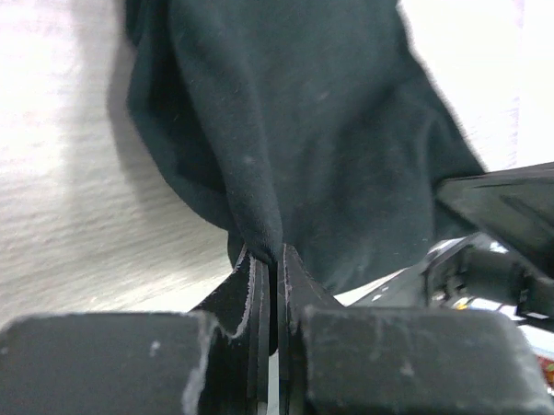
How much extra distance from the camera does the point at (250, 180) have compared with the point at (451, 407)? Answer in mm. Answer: 101 mm.
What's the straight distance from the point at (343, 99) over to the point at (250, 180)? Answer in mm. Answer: 117 mm.
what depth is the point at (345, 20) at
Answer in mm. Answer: 236 mm.
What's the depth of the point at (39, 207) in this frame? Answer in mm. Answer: 148 mm.
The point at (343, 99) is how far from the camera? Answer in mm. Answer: 220 mm.
